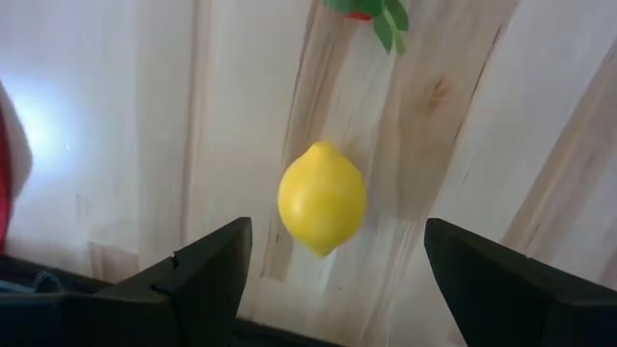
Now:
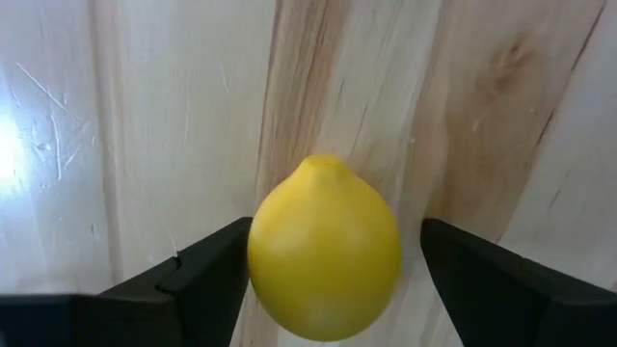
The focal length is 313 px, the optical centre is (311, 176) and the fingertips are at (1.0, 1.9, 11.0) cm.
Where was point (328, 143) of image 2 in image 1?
[328, 135]
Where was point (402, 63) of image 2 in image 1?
[372, 92]
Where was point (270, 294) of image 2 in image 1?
[288, 220]
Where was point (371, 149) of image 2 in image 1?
[354, 141]
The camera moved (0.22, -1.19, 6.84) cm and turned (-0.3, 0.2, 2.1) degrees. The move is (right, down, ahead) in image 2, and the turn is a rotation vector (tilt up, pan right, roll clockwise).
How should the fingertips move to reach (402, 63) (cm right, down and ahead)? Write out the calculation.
In image 1: (372, 92)
Lens distortion: small
With the camera's turn undone = (372, 92) rotated by (0.3, -0.2, -2.1) degrees = (368, 88)
Disparity in x = 368 - 402 = -34 px
Pixels from centre = 368 - 311 = 57 px
Depth = (focal length · move right - pixels from centre · move ahead) / disparity = (313 · 0.22 - 57 · 6.84) / (-34) = (68.86 - 389.88) / (-34) = -321.02 / (-34) = 9.4 cm
Right of the camera = (x - centre x) · depth / focal length = (402 - 311) · 9.4 / 313 = 2.7 cm
Down from the camera = (y - centre y) · depth / focal length = (63 - 176) · 9.4 / 313 = -3.4 cm
From the fingertips = (right, down, depth) - fingertips = (2.7, -3.4, 9.4) - (1.0, 1.9, 11.0) = (1.7, -5.3, -1.6) cm
Between the fingers? no
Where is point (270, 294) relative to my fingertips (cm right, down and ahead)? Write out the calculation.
In image 1: (288, 220)
Lens distortion: small
With the camera's turn undone = (288, 220) rotated by (0.3, -0.2, -2.1) degrees = (289, 219)
Disparity in y = 219 - 294 = -75 px
Pixels from centre = 219 - 176 = 43 px
Depth = (focal length · move down - pixels from centre · move ahead) / disparity = (313 · (-1.19) - 43 · 6.84) / (-75) = (-372.47 - 294.12) / (-75) = -666.59 / (-75) = 8.9 cm
Right of the camera = (x - centre x) · depth / focal length = (270 - 311) · 8.9 / 313 = -1.2 cm
Down from the camera = (y - centre y) · depth / focal length = (294 - 176) · 8.9 / 313 = 3.4 cm
From the fingertips = (right, down, depth) - fingertips = (-1.2, 3.4, 8.9) - (1.0, 1.9, 11.0) = (-2.2, 1.5, -2.1) cm
Between the fingers? maybe
